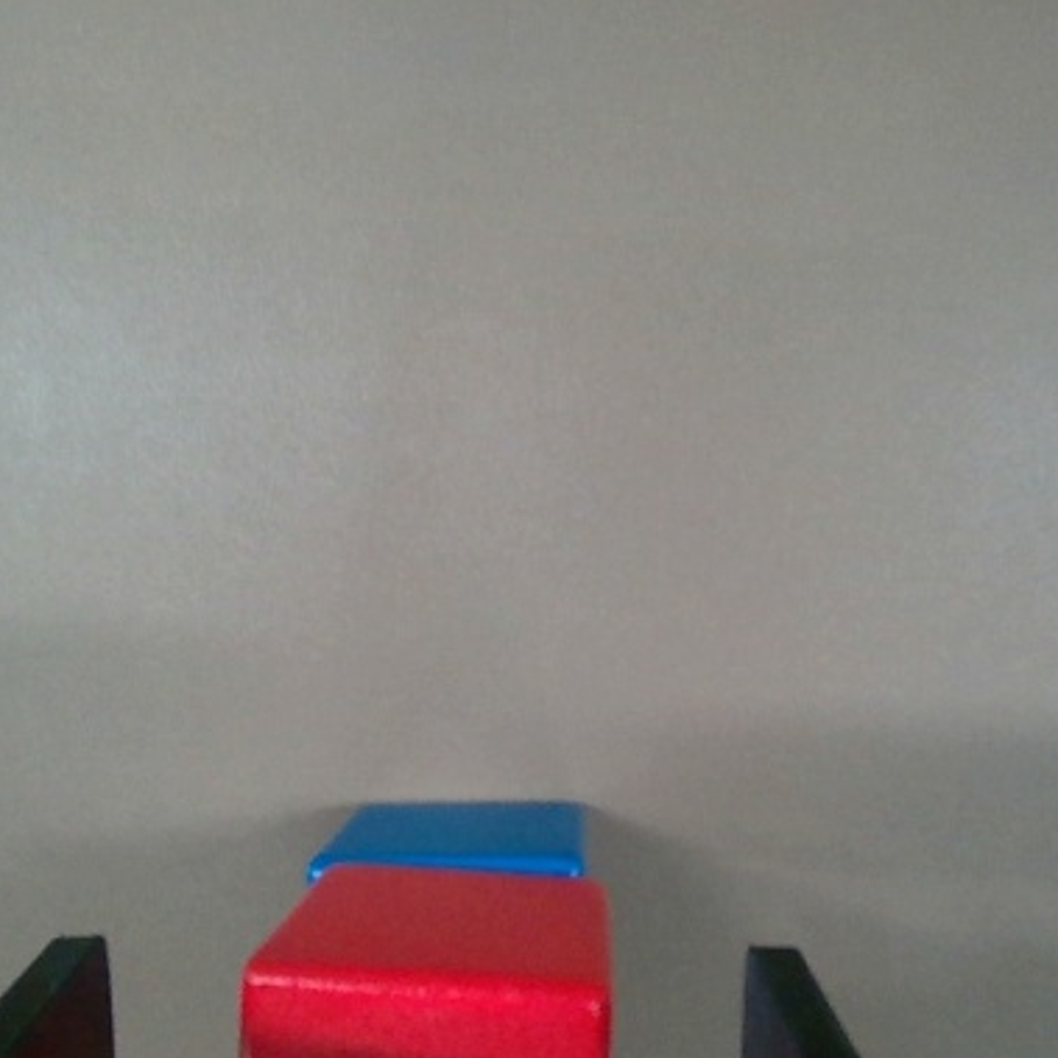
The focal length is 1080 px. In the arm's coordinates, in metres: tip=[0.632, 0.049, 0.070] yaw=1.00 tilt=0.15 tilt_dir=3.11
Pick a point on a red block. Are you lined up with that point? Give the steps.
Red block: at (425, 1006)
Spot straight below the gripper: (438, 972)
Gap right in the picture: about 0.002 m
Gap up in the picture: about 0.004 m
Picture right, in the arm's axes = (cos(yaw), sin(yaw)) = (cos(1.00), sin(1.00)) = (0.540, 0.841)
Picture up, in the arm's axes = (-sin(yaw), cos(yaw)) = (-0.841, 0.540)
Move = gap right * picture right + gap up * picture up = 0.002 * (0.540, 0.841) + 0.004 * (-0.841, 0.540) = (-0.002, 0.004) m
Goal = tip + move = (0.632, 0.049) + (-0.002, 0.004) = (0.630, 0.053) m
Length of the move = sqrt((-0.002)^2 + 0.004^2) = 0.004 m
Lined up (within 0.02 m)? 0.004 < 0.02, so yes
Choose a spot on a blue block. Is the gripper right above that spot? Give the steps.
Blue block: at (481, 838)
Spot straight below the gripper: (438, 972)
Gap right in the picture: about 0.003 m
Gap up in the picture: about 0.009 m
Picture right, in the arm's axes = (cos(yaw), sin(yaw)) = (cos(1.00), sin(1.00)) = (0.540, 0.841)
Picture up, in the arm's axes = (-sin(yaw), cos(yaw)) = (-0.841, 0.540)
Move = gap right * picture right + gap up * picture up = 0.003 * (0.540, 0.841) + 0.009 * (-0.841, 0.540) = (-0.006, 0.007) m
Goal = tip + move = (0.632, 0.049) + (-0.006, 0.007) = (0.626, 0.056) m
Length of the move = sqrt((-0.006)^2 + 0.007^2) = 0.009 m
Lined up (within 0.02 m)? 0.009 < 0.02, so yes
